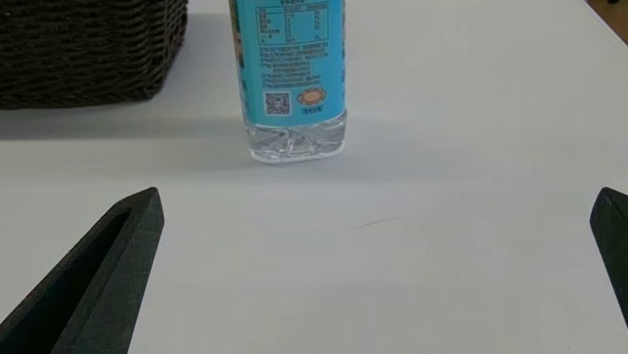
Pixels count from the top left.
Work out how far the bottle at (288,45) is from the camera's viewpoint.
[A] 17.6 inches [B] 10.2 inches [C] 5.9 inches
[B] 10.2 inches

i need the depth for the point at (419,1)
[A] 10.3 inches [B] 20.8 inches
[B] 20.8 inches

How much distance lies between the point at (411,330) and the bottle at (288,45), point to point?
[A] 3.4 inches [B] 5.4 inches
[B] 5.4 inches

Where along the depth axis is the point at (77,69), counting from the camera?
[A] 8.9 inches [B] 19.4 inches [C] 6.0 inches [D] 13.1 inches
[D] 13.1 inches

Does the point at (95,160) lie beyond 30 inches of the camera?
[A] Yes [B] No
[B] No

The point at (411,330) or the point at (383,133): which one is farther away from the camera?
[A] the point at (383,133) [B] the point at (411,330)
[A] the point at (383,133)

How far back from the lens is the point at (393,339)?
[A] 7.8 inches [B] 4.4 inches
[A] 7.8 inches

Give me the range from the camera to the point at (196,72).
[A] 15.9 inches [B] 36.9 inches [C] 56.3 inches [D] 24.2 inches
[A] 15.9 inches

